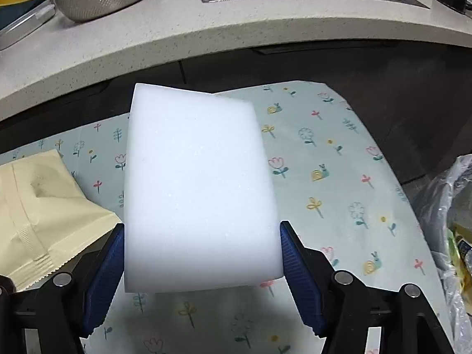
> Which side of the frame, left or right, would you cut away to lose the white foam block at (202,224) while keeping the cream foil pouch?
right
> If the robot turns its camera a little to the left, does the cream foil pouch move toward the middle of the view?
yes
